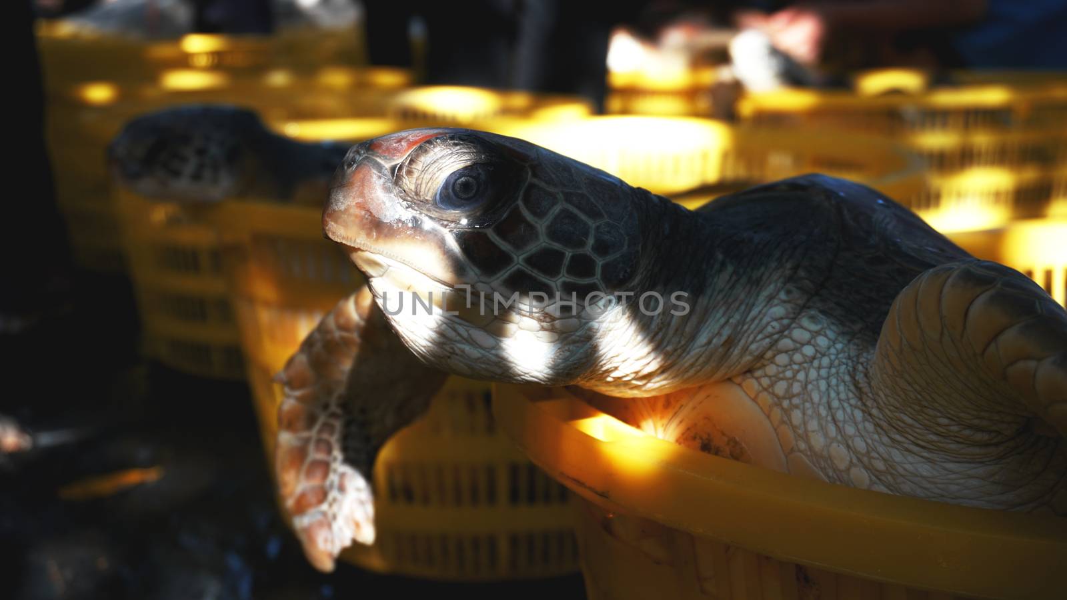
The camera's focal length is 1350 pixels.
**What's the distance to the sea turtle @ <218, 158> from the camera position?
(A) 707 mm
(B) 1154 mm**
A

